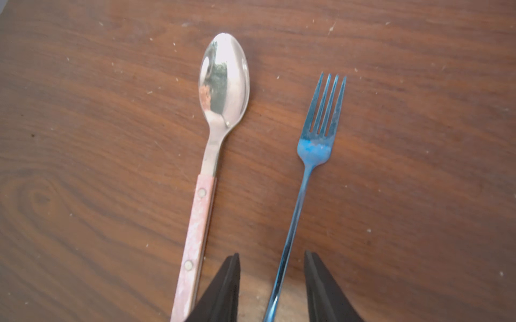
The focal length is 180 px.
Should a gripper that must stay clear of the spoon at x=224, y=72 avoid moving left from the blue fork at x=316, y=143, as seen by the camera? -> yes
Pushing a blind up over this picture from the bottom, which disappears first: the blue fork at x=316, y=143 or the spoon at x=224, y=72? -> the blue fork
After a horizontal mirror of the image, is the spoon at x=224, y=72 found to the left or right of the blue fork at x=316, y=143? -> right
